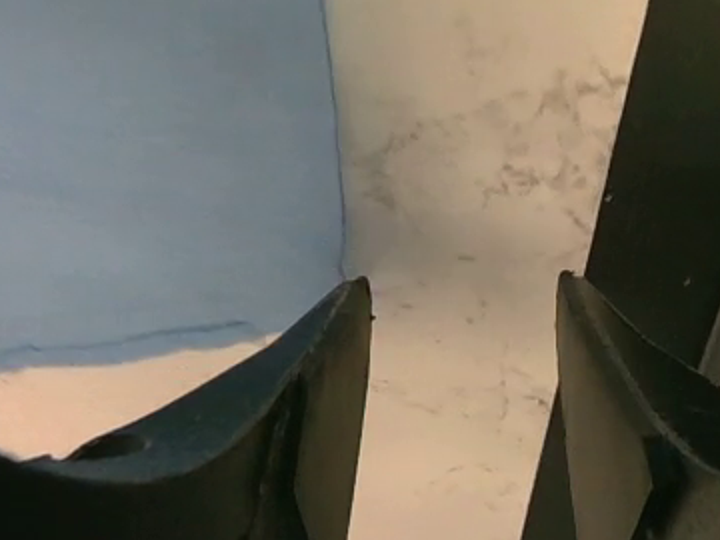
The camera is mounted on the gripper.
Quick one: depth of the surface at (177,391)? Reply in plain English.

The z-distance from the camera to the surface at (177,391) is 0.231 meters.

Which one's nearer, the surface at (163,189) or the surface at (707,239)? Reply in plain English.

The surface at (163,189) and the surface at (707,239) differ in depth, and the closer of them is the surface at (707,239).

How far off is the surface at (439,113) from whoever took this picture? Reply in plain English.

From the viewpoint of this photo, the surface at (439,113) is 0.166 meters away.

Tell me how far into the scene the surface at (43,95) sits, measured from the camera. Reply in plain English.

The surface at (43,95) sits 0.186 meters from the camera.

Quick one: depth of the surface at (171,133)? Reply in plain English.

Seen from the camera, the surface at (171,133) lies at a depth of 0.184 meters.

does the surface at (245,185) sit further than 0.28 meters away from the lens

nope

